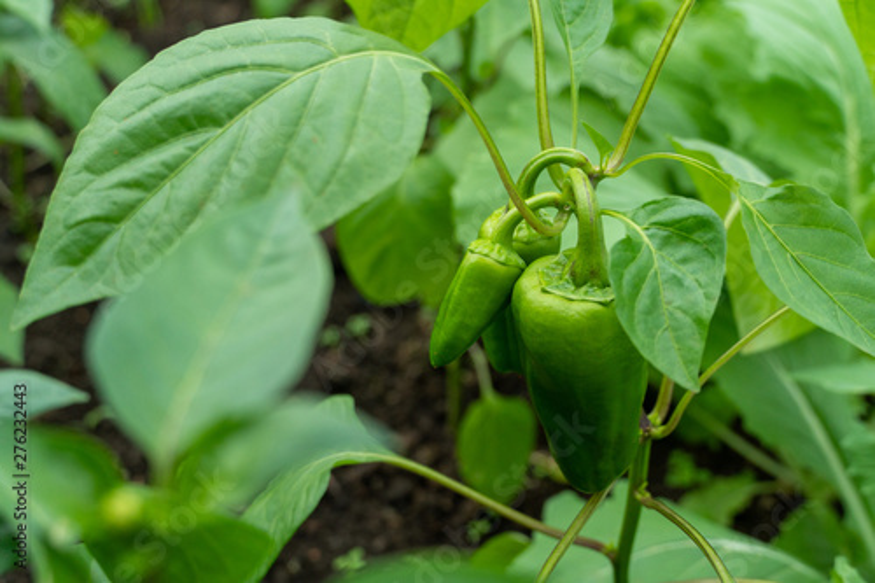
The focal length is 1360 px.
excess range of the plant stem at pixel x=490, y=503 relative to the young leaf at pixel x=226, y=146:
92 mm
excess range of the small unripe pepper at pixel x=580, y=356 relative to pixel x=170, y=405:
121 mm
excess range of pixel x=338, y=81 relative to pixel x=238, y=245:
128 mm
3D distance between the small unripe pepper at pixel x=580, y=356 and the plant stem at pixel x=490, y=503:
117 mm
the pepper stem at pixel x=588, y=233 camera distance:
381 mm
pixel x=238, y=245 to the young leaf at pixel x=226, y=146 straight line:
121 mm
